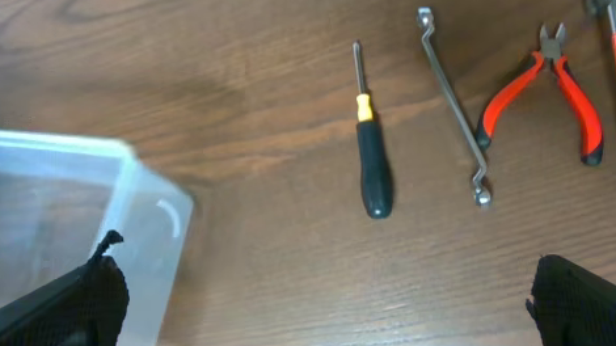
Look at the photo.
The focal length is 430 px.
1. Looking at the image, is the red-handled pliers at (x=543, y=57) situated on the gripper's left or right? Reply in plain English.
Right, judging by the image.
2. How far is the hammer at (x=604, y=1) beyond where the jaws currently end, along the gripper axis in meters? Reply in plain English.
Around 0.230 metres forward.
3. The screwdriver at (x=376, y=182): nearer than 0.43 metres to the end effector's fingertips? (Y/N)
Y
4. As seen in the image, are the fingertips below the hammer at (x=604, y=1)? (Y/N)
Y.
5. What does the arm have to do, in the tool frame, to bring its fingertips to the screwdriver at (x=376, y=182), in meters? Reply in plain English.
The fingertips will meet the screwdriver at (x=376, y=182) after a gripper-frame move of 0.038 metres to the right, 0.095 metres down and 0.206 metres forward.
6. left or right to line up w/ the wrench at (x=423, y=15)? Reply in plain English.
Right, I think.
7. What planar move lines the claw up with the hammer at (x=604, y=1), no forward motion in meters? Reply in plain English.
0.190 metres to the right and 0.035 metres up to line up with the hammer at (x=604, y=1).
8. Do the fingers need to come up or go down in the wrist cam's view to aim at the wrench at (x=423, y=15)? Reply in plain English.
Up from the camera's view.
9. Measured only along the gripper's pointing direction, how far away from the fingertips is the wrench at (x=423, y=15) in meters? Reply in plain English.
0.284 metres more.
